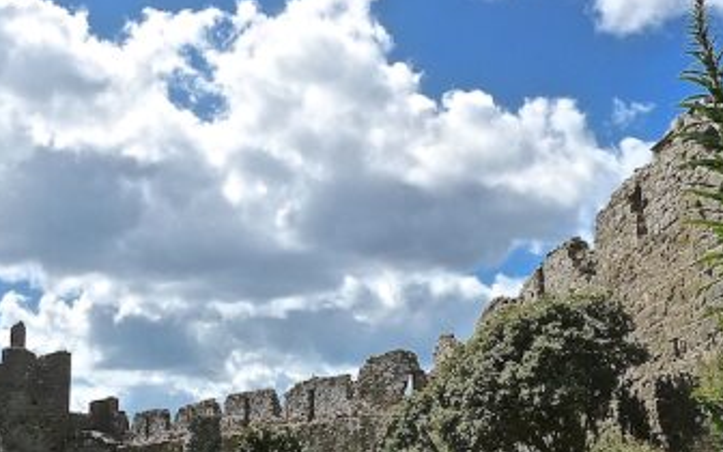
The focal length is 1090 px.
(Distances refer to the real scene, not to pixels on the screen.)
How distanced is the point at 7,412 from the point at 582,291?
28.4 metres

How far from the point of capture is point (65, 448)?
44.6 m

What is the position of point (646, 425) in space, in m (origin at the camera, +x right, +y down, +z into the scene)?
(4.88, 3.42, 19.39)

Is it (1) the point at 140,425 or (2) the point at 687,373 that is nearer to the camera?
(2) the point at 687,373

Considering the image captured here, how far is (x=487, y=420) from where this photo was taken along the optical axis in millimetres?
21171

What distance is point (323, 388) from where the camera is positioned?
132 ft

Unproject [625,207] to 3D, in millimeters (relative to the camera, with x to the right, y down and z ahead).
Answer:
(5544, -395, 23649)

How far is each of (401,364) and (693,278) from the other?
1882 centimetres

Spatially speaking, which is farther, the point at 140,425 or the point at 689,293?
the point at 140,425

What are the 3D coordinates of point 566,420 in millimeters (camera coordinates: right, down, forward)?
(3783, 3607, 20742)

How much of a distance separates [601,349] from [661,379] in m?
1.25

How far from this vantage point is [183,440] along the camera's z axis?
4092 cm

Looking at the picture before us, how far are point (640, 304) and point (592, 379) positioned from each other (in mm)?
2388

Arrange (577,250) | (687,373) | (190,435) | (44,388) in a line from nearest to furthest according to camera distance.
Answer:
(687,373) → (577,250) → (190,435) → (44,388)

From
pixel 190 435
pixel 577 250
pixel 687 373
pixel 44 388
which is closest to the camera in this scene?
pixel 687 373

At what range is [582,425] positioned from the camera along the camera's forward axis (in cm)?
2119

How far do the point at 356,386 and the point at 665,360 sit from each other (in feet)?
64.3

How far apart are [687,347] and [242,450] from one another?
53.2 feet

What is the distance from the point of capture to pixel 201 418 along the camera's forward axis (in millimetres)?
38339

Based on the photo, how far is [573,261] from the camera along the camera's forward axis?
25.9 metres

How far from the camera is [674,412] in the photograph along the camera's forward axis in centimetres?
1901

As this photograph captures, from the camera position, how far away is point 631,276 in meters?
22.8

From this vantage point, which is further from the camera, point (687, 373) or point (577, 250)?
point (577, 250)
